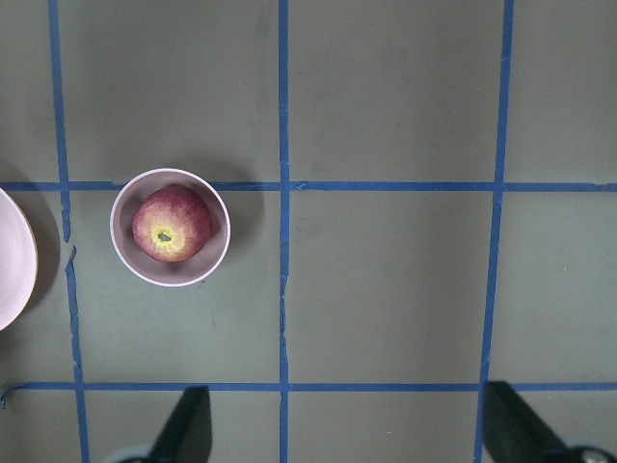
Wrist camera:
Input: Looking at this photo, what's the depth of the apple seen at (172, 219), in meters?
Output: roughly 0.444 m
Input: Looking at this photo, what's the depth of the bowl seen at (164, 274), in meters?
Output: roughly 0.476 m
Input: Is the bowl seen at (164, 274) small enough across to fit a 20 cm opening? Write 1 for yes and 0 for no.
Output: 1
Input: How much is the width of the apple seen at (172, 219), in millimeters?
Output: roughly 77 mm
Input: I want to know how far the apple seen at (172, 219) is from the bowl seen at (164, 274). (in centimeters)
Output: roughly 6.8 cm
